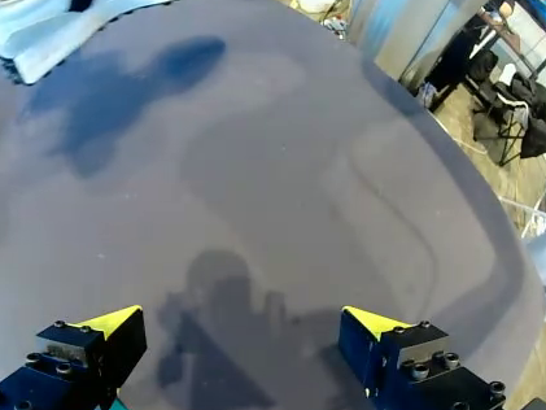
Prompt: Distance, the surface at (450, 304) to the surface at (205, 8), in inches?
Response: 26.6

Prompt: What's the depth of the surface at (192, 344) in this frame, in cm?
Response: 26.1

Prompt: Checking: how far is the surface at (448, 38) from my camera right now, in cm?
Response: 55.1

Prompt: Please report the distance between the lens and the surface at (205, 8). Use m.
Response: 0.441

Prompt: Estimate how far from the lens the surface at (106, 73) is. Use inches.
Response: 14.2

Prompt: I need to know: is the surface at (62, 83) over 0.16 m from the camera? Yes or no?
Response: yes

